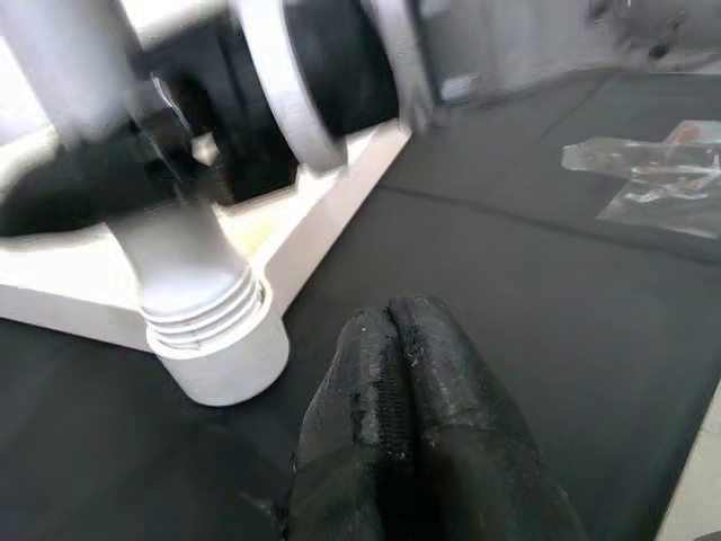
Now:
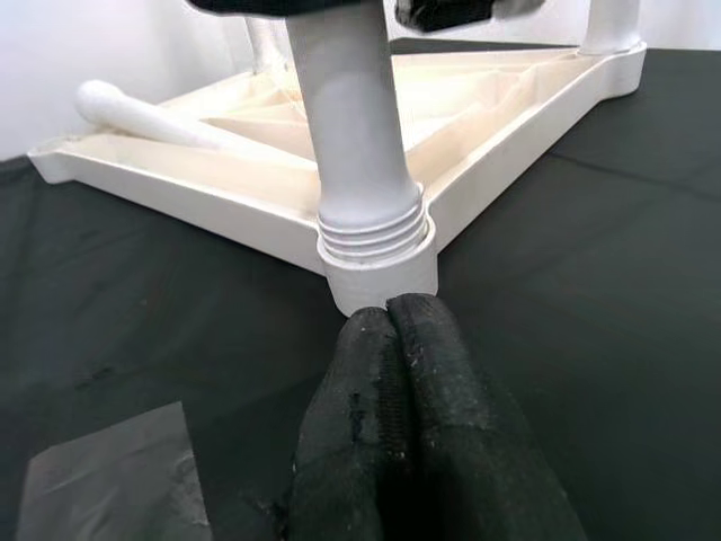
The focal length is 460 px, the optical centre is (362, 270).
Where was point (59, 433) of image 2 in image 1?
out of view
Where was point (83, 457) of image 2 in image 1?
out of view
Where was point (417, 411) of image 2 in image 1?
on the gripper
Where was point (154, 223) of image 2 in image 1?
out of view
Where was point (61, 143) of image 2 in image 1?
out of view
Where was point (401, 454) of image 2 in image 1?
on the gripper
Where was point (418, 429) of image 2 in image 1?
on the gripper
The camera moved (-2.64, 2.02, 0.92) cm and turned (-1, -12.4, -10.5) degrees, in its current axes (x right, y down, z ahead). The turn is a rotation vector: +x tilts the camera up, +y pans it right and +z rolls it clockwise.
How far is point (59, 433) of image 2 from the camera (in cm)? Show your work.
In image 1: out of view, so can't triangulate
Depth ≈ 15.3 cm
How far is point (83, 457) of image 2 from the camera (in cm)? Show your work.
In image 1: out of view, so can't triangulate
Depth ≈ 14.2 cm
